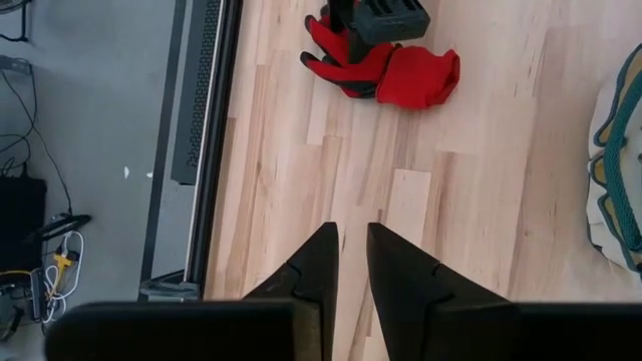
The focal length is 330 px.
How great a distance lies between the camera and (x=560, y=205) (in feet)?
1.07

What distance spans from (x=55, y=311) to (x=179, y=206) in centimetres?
110.5

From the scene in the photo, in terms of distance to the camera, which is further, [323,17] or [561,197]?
[323,17]

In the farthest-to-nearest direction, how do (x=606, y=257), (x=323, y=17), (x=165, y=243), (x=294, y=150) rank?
(x=165, y=243) > (x=294, y=150) > (x=323, y=17) > (x=606, y=257)

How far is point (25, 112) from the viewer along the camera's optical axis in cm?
204.5

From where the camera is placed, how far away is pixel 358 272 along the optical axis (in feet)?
1.30

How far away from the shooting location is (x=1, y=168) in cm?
209.6

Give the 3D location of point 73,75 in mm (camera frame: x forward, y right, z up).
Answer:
(1904, -1482, 639)

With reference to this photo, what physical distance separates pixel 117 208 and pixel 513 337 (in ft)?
6.66

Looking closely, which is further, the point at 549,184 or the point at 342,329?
the point at 342,329

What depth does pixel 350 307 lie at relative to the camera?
1.310 ft

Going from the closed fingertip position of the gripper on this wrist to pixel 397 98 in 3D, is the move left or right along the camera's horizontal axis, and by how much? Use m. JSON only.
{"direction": "right", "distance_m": 0.070}

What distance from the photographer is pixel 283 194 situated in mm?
438

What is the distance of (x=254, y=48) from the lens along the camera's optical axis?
46.3cm

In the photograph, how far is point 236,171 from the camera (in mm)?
466

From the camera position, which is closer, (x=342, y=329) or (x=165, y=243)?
(x=342, y=329)

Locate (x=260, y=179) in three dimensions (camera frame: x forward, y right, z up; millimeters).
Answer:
(452, -88, 5)

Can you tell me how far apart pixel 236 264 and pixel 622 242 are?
0.41m

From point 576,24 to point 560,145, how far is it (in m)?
0.12

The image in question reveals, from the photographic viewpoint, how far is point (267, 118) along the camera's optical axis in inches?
17.76

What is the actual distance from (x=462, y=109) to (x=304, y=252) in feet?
1.10

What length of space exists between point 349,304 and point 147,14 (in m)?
1.95

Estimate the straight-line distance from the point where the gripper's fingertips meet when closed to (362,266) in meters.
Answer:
0.30

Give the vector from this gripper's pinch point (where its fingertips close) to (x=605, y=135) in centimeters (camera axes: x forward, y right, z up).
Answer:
(12.0, 19.1, 5.3)

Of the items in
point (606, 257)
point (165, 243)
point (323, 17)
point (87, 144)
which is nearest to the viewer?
point (606, 257)

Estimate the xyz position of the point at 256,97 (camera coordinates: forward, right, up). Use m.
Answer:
(0.458, -0.095, 0.121)

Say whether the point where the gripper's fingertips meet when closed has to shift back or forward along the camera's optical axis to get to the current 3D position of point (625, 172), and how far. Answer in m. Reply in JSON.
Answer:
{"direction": "forward", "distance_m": 0.104}
